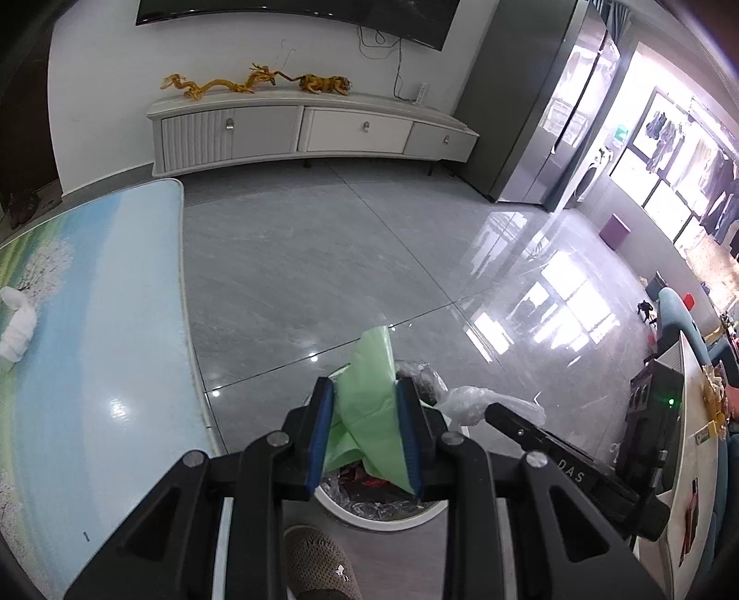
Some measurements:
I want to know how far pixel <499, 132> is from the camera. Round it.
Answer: 139 cm
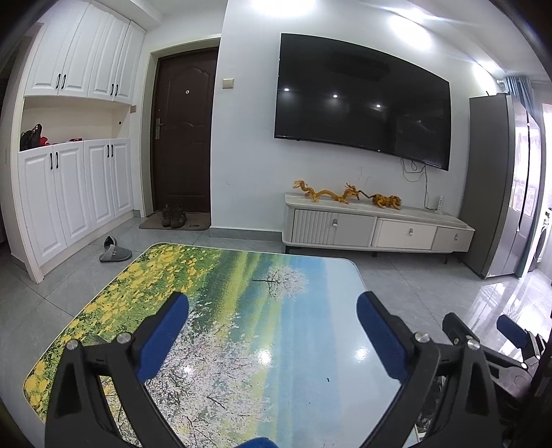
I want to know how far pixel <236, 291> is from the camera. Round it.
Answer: 42 cm
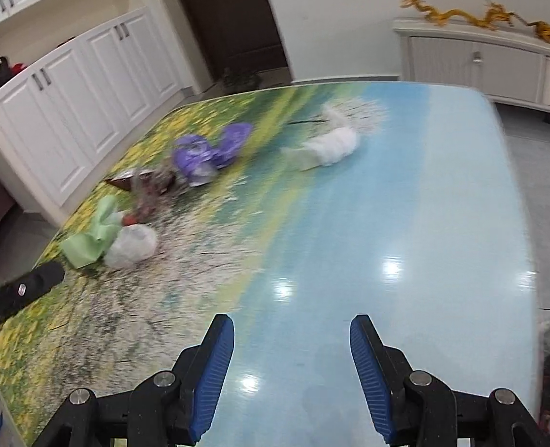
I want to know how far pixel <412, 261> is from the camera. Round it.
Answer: 18 cm
